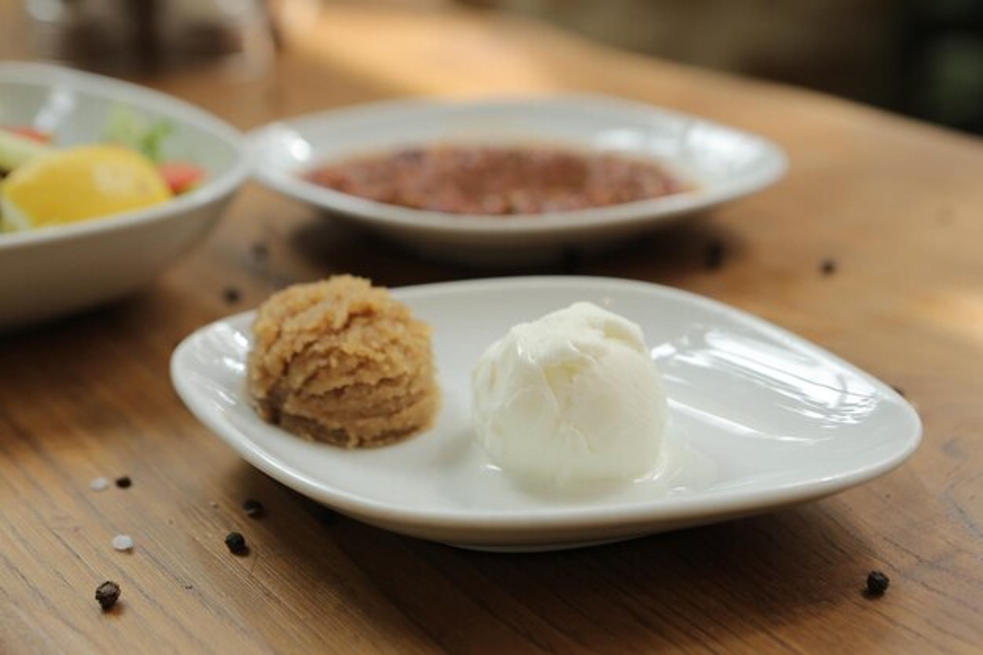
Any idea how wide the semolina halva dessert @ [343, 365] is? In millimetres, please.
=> I'd say 51 millimetres.
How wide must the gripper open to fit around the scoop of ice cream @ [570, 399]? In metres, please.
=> It measures about 0.048 metres.
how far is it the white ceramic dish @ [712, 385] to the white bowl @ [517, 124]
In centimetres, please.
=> 29.3 centimetres
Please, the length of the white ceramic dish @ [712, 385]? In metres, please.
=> I'd guess 0.180 metres.
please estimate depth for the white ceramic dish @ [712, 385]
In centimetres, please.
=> The depth is 50.9 centimetres.
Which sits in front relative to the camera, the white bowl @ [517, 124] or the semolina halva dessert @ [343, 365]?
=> The semolina halva dessert is the nearer one.
